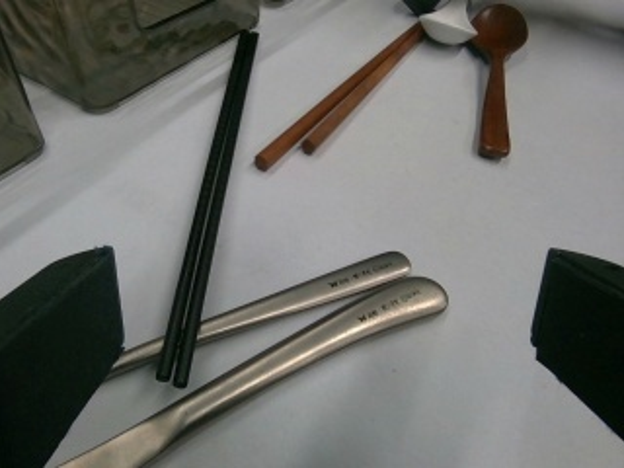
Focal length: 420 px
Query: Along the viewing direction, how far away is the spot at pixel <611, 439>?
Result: 147 mm
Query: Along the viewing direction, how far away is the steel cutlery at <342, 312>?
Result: 155 mm
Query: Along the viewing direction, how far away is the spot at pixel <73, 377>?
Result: 67 mm
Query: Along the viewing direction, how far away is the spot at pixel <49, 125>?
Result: 201 mm
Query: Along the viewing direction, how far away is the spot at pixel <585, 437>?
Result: 146 mm
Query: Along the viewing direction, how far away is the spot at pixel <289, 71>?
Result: 265 mm
